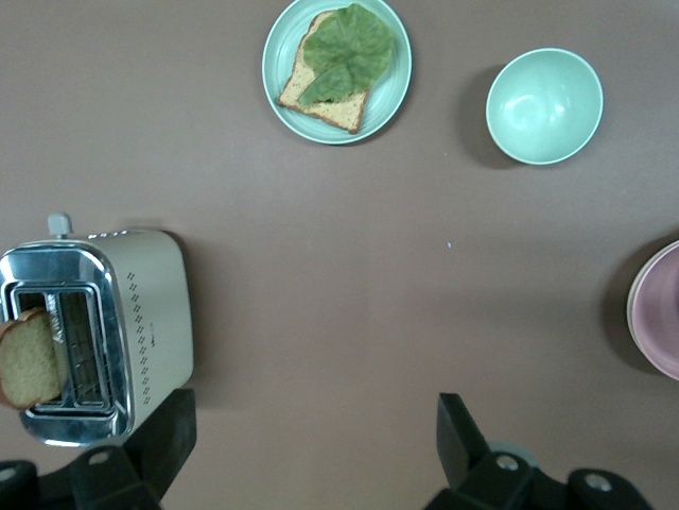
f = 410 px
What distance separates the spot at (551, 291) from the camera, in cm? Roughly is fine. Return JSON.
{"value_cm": 57}
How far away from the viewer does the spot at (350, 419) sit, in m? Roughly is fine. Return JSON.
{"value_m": 0.63}
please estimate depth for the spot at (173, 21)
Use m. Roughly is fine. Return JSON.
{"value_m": 0.58}
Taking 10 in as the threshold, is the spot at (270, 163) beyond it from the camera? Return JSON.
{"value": true}
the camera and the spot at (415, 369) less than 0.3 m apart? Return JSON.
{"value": false}
